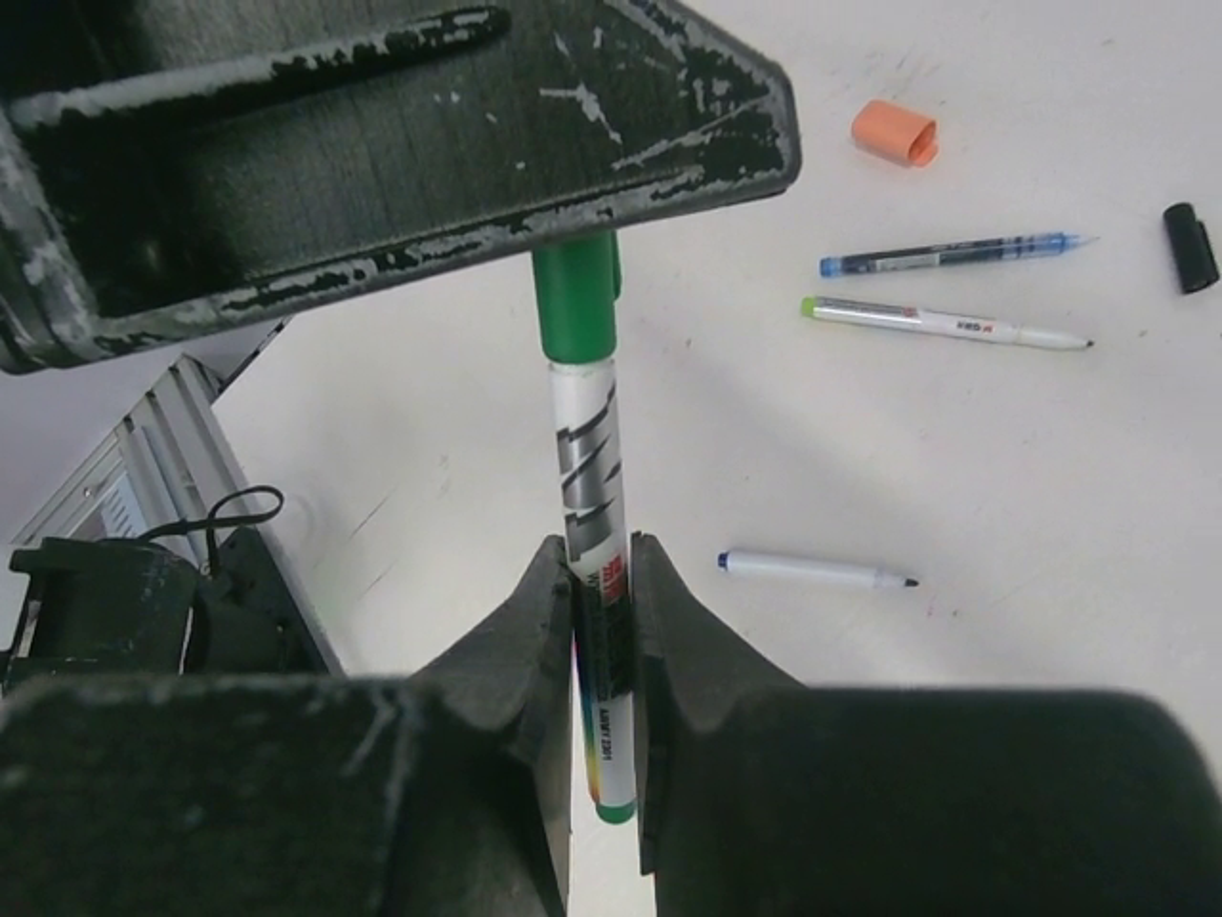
Q: Going left to right through the image, is the small orange cap at (894, 132) the first of the black cap at (1190, 245) and the small orange cap at (894, 132) you would count?
a) yes b) no
A: a)
Q: Hauling the slim white-barrelled pen at (589, 459) over to the black cap at (1190, 245), which side of the slim white-barrelled pen at (589, 459) is the leading side, right or left?
a) right b) left
A: a)
Q: If a spotlight sweeping sideways lit the slim white-barrelled pen at (589, 459) first and then the small orange cap at (894, 132), which way was it moving, right or left?
a) left b) right
A: b)
Q: Does a band rising from the image's bottom edge touch the slim white-barrelled pen at (589, 459) before it touches the small orange cap at (894, 132)?
a) no b) yes
A: b)
